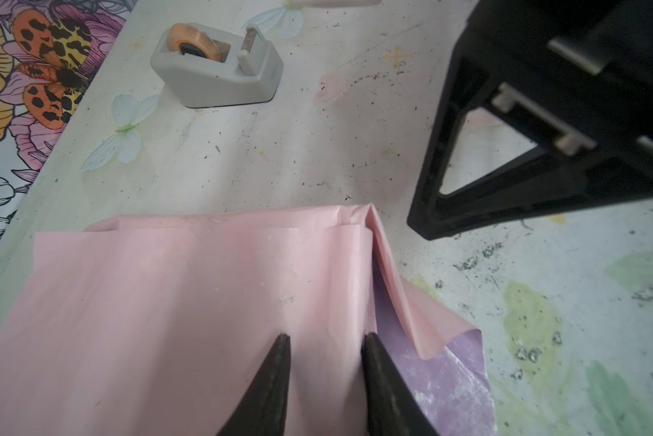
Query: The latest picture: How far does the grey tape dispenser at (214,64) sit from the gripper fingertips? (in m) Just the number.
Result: 0.249
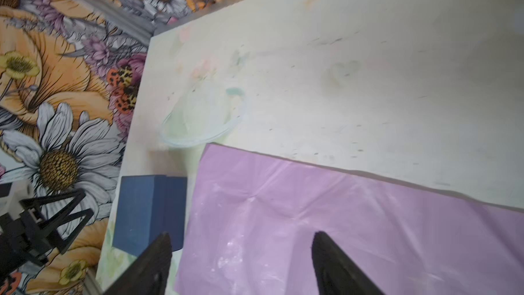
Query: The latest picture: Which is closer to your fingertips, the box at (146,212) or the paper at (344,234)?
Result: paper
